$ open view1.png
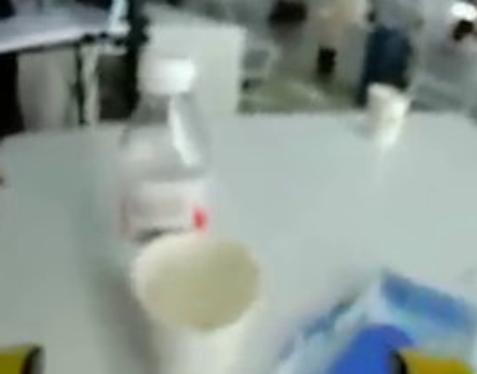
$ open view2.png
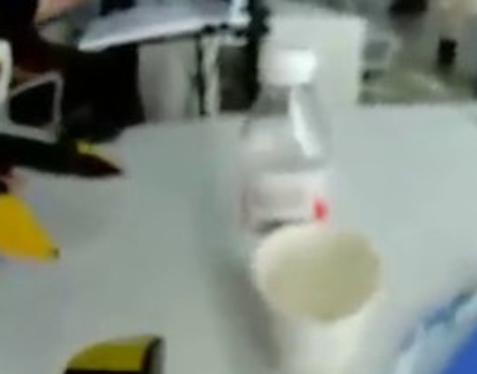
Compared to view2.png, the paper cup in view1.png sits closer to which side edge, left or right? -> left
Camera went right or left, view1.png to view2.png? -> left
